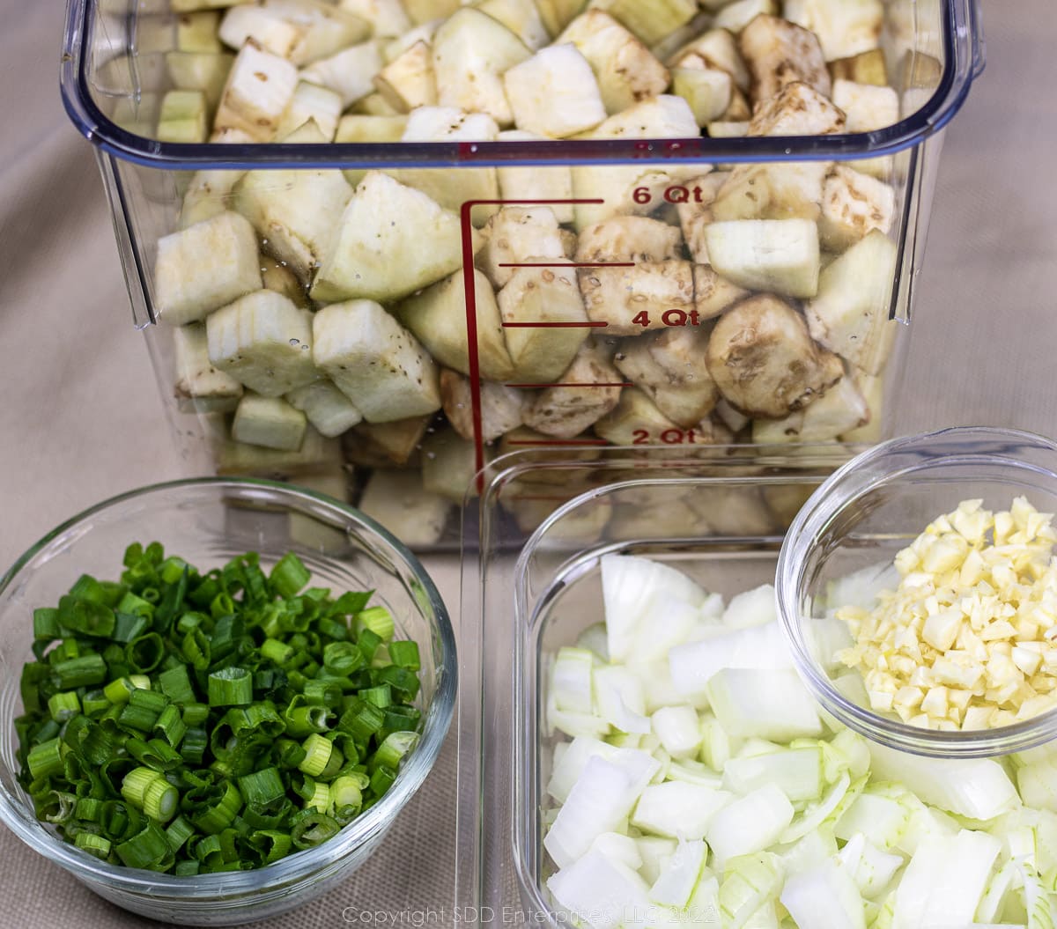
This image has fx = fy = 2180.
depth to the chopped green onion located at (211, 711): 499 millimeters
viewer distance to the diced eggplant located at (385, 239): 507 millimeters
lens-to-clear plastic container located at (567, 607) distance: 534 millimeters
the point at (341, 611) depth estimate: 527 millimeters
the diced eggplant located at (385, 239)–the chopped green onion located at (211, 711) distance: 116 millimeters
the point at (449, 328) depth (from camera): 521 millimeters
